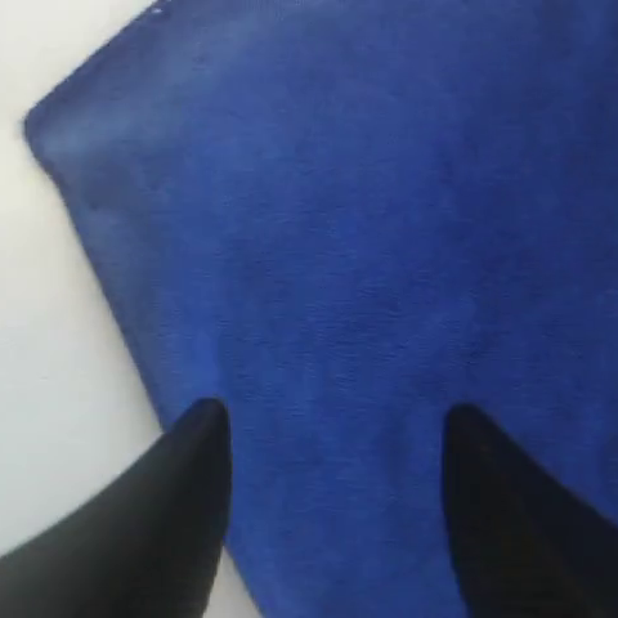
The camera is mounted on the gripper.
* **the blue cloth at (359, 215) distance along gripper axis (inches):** 3
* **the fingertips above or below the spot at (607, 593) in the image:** above
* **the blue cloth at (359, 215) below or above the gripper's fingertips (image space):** above
